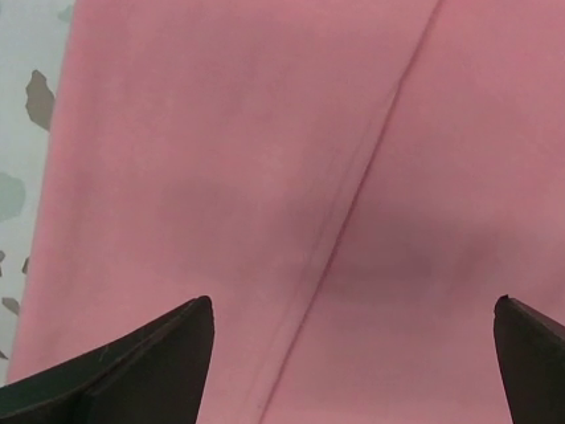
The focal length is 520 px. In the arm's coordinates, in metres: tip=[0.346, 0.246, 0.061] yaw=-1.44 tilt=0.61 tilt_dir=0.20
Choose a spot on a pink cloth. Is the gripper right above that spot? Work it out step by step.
Pink cloth: pixel (351, 131)
Where the gripper would land: (360, 262)
Error right in the image: about -0.003 m
Error up in the image: about 0.048 m
Image right, in the arm's axes = (cos(yaw), sin(yaw)) = (cos(-1.44), sin(-1.44)) = (0.130, -0.991)
Image up, in the arm's axes = (-sin(yaw), cos(yaw)) = (0.991, 0.130)
Move = error right * image right + error up * image up = -0.003 * (0.130, -0.991) + 0.048 * (0.991, 0.130) = (0.047, 0.009) m
New position = tip + move = (0.346, 0.246) + (0.047, 0.009) = (0.393, 0.255) m
Distance to move = sqrt(0.047^2 + 0.009^2) = 0.048 m
Lined up (within 0.02 m)? 0.048 >= 0.02, so no
